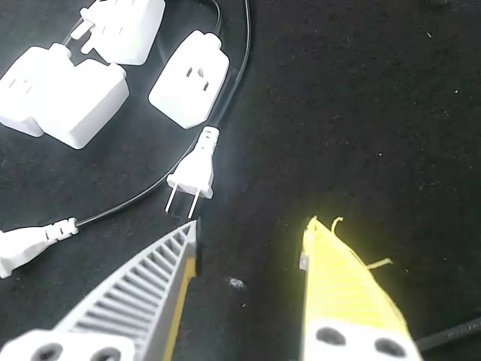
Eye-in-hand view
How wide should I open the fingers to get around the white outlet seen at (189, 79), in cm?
About 3.2 cm
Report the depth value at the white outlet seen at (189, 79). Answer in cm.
About 18.4 cm
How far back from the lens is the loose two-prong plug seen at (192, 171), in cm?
About 17.7 cm
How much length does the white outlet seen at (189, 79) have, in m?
About 0.057 m
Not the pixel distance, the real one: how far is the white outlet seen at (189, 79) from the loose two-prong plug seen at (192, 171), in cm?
About 5.0 cm
